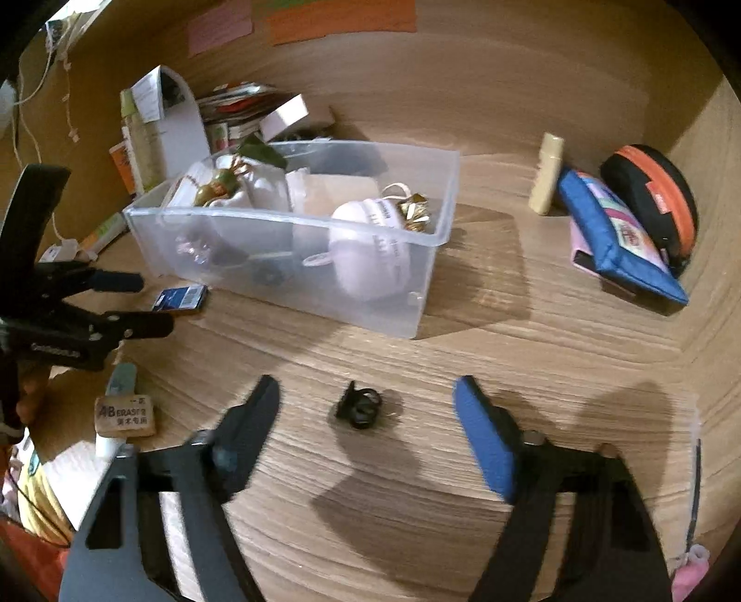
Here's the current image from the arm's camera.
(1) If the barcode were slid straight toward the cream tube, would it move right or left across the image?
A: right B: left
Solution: A
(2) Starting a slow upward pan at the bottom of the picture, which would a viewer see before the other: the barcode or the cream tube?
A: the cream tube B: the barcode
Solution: B
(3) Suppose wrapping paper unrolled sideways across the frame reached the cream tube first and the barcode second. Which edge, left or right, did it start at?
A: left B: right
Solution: B
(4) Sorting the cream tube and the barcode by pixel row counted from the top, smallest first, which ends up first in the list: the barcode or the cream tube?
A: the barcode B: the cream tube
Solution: B
